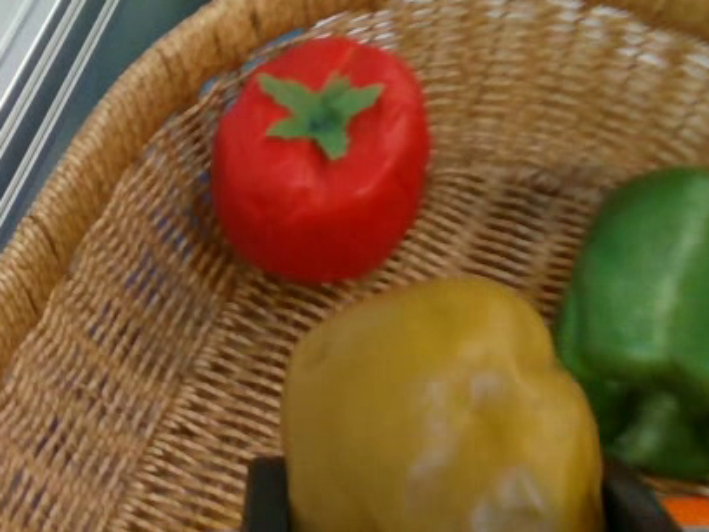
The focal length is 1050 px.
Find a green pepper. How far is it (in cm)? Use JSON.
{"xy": [687, 320], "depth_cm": 28.0}
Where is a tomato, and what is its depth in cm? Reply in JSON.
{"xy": [318, 157], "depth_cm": 31.6}
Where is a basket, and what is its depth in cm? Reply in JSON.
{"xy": [13, 432], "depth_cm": 32.0}
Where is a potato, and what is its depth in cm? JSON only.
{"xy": [447, 466], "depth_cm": 14.9}
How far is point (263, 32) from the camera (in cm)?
35.1
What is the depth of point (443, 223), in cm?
37.5
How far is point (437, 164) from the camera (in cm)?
38.6
